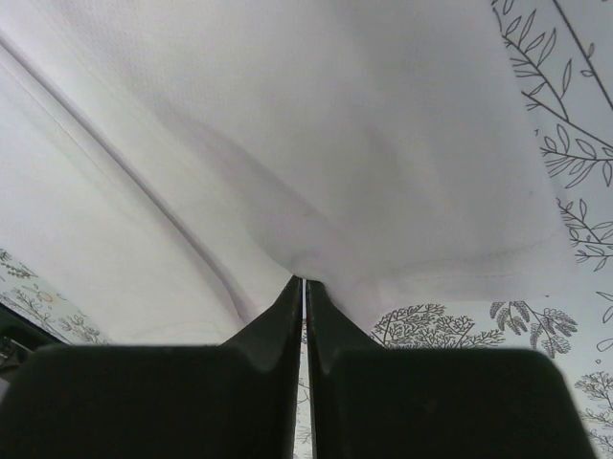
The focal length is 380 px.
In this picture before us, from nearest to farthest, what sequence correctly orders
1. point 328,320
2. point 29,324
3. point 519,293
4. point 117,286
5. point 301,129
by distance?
1. point 328,320
2. point 301,129
3. point 519,293
4. point 117,286
5. point 29,324

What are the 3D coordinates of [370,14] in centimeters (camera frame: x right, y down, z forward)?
(1.6, -5.6, 9.6)

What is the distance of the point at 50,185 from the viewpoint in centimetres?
16.3

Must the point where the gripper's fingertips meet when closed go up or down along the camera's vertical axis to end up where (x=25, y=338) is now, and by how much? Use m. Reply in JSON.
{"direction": "down", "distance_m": 0.060}

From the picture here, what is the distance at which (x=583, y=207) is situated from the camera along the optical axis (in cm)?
11.8

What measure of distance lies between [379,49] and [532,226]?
0.076 meters

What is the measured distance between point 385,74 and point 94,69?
0.095 meters

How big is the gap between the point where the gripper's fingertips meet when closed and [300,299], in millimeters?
32

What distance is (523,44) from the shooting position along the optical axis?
94 millimetres

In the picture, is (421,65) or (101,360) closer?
(101,360)

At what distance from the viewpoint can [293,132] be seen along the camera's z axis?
0.122 meters

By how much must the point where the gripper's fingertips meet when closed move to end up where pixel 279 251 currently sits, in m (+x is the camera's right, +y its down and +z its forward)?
(-0.010, -0.012, 0.006)

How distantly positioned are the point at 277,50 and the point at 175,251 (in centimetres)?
10.0

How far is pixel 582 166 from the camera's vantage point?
0.362ft

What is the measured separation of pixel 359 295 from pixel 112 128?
0.376ft

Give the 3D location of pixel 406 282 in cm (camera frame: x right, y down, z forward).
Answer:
(4.0, 1.9, 15.0)

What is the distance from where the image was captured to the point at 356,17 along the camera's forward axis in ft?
0.318

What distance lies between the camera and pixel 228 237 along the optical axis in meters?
0.159

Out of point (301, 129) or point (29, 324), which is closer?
point (301, 129)

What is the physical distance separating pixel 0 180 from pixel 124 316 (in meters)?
0.089

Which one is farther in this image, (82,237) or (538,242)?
(82,237)

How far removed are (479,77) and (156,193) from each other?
122 millimetres

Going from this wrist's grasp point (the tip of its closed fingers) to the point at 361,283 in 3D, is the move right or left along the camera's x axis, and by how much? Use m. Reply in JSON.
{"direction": "right", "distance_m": 0.024}

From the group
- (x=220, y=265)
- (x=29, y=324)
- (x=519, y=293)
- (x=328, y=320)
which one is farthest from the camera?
(x=29, y=324)

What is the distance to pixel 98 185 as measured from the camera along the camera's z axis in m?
0.155

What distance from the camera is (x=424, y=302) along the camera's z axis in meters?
0.156

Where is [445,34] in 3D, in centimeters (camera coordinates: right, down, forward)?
(3.5, -5.0, 9.4)
